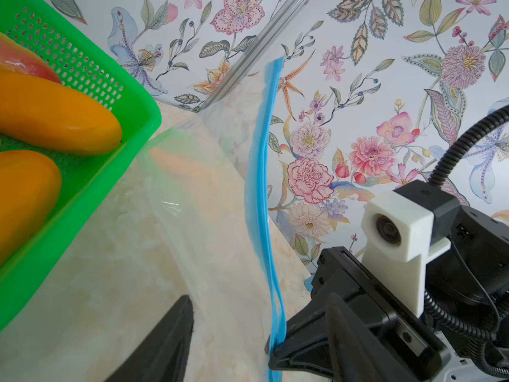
What planar nudge makes the fingers point straight at the green basket near (x=26, y=19)? (in mm)

290 mm to the left and 140 mm up

The green basket near (x=26, y=19) is how far from the camera? (in mm)

265 mm

